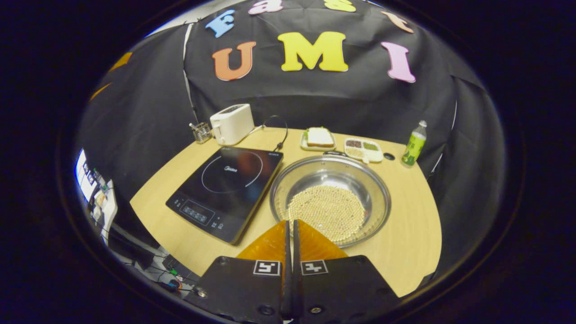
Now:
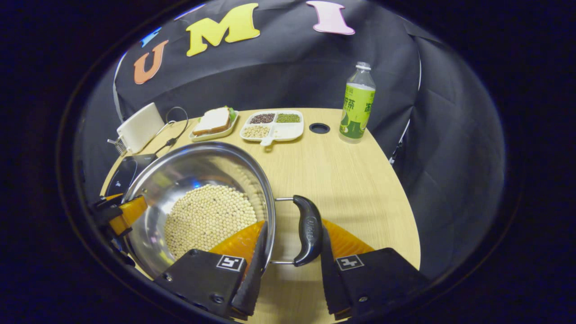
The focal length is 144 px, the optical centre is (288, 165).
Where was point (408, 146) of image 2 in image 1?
[437, 174]
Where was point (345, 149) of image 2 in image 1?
[404, 172]
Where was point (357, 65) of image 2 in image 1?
[419, 122]
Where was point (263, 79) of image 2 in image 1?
[347, 110]
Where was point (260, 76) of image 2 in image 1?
[345, 107]
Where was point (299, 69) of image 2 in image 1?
[373, 107]
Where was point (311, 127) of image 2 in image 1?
[384, 154]
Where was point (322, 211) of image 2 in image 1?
[397, 201]
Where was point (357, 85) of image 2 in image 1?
[417, 134]
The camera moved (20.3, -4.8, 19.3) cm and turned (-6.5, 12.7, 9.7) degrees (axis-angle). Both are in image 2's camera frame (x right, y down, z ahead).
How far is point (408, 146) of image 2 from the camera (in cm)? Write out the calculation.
In image 1: (437, 174)
Lens distortion: too large to triangulate
Depth by eye ≈ 60.9 cm
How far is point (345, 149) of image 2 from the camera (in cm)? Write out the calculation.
In image 1: (404, 172)
Lens distortion: too large to triangulate
Depth by eye ≈ 31.0 cm
